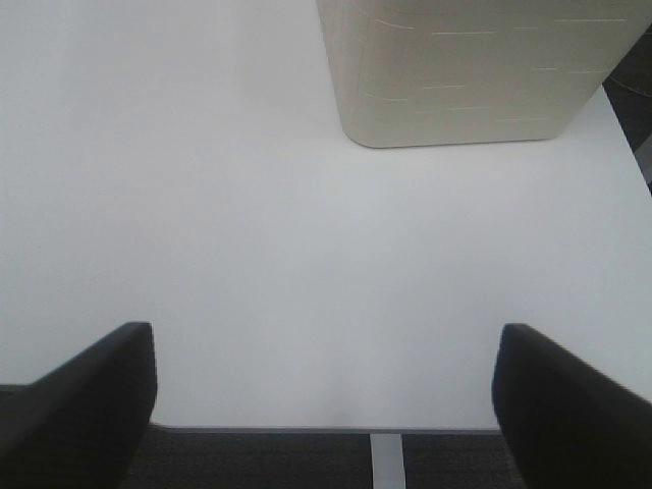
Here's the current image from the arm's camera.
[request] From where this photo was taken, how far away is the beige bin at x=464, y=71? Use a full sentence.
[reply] Measured from the camera, the beige bin at x=464, y=71 is 14.5 inches away.
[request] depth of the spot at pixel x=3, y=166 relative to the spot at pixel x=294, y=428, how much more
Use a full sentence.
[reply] The difference in camera distance, the spot at pixel x=3, y=166 minus the spot at pixel x=294, y=428, is 3.8 inches.
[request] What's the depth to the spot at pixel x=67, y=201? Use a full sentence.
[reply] Along the camera's viewing axis, the spot at pixel x=67, y=201 is 15.9 inches out.
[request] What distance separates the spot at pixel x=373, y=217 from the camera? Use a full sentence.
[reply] The camera is separated from the spot at pixel x=373, y=217 by 16.1 inches.
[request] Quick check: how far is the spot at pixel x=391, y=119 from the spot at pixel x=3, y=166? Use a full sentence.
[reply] The distance of the spot at pixel x=391, y=119 from the spot at pixel x=3, y=166 is about 12.5 inches.
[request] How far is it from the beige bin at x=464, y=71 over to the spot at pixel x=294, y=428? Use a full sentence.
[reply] As the crow flies, the beige bin at x=464, y=71 to the spot at pixel x=294, y=428 is 10.6 inches.
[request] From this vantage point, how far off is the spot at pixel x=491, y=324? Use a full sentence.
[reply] The spot at pixel x=491, y=324 sits 14.3 inches from the camera.
